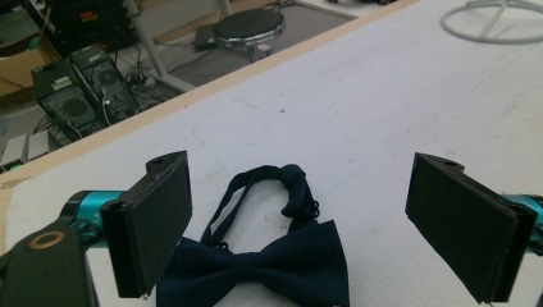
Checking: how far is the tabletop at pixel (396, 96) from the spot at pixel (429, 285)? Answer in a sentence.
From the tabletop at pixel (396, 96) to the spot at pixel (429, 285) it is 195 mm.
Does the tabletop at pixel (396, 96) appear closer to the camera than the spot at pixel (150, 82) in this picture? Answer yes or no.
Yes.
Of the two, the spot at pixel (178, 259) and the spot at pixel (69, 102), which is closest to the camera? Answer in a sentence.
Measured from the camera, the closer of the spot at pixel (178, 259) and the spot at pixel (69, 102) is the spot at pixel (178, 259).
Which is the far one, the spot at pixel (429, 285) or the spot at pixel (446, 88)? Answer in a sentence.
Between the spot at pixel (429, 285) and the spot at pixel (446, 88), the greater distance from the camera belongs to the spot at pixel (446, 88).
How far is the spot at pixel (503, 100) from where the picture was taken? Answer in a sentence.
The distance between the camera and the spot at pixel (503, 100) comes out to 264 mm.
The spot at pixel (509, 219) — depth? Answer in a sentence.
By my estimate, the spot at pixel (509, 219) is 61 mm from the camera.
